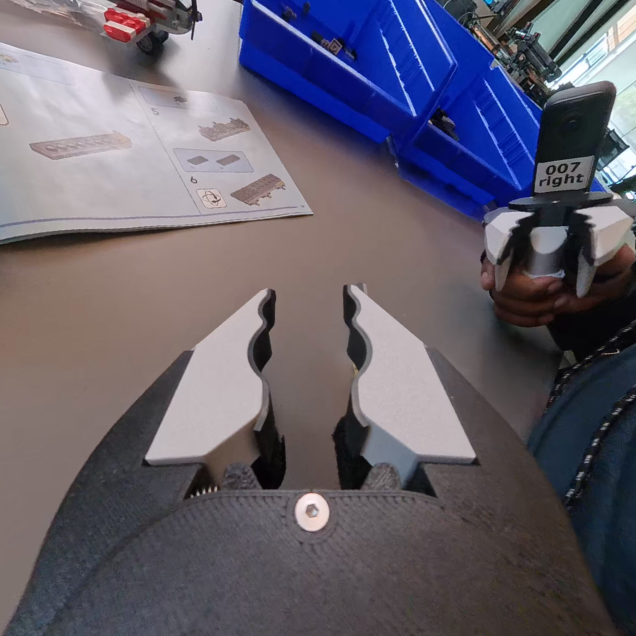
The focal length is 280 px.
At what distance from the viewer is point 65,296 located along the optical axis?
4.94 inches

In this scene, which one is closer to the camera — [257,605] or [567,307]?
[257,605]

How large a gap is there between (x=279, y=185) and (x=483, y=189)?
0.336 meters

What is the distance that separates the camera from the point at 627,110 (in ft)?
14.540

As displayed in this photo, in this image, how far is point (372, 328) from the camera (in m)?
0.104

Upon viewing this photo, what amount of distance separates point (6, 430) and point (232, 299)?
4.19 inches

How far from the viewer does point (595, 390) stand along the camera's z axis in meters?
0.256

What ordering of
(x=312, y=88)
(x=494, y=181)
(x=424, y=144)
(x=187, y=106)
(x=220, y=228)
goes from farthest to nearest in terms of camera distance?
(x=494, y=181)
(x=424, y=144)
(x=312, y=88)
(x=187, y=106)
(x=220, y=228)

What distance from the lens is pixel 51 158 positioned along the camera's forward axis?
0.473ft

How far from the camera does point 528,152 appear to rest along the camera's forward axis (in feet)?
1.401

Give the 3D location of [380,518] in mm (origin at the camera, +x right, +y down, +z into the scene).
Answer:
(11, 35, 49)

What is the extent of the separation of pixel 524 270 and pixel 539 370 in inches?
5.26

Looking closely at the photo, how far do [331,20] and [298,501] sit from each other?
647 millimetres

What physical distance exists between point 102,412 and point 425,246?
1.034 feet

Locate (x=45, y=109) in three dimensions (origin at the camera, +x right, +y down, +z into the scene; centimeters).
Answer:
(-15.1, -11.6, 15.4)

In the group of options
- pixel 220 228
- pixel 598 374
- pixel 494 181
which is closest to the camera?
pixel 220 228

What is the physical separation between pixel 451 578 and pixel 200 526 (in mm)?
41

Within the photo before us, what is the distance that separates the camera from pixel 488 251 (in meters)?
0.221

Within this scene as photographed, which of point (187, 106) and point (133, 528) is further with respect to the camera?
point (187, 106)

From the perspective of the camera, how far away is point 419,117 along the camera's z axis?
1.086 feet

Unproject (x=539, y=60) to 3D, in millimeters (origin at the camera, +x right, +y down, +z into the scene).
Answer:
(2244, -2618, 2971)

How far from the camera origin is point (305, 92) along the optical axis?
0.308 m

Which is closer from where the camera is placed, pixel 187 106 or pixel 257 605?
pixel 257 605
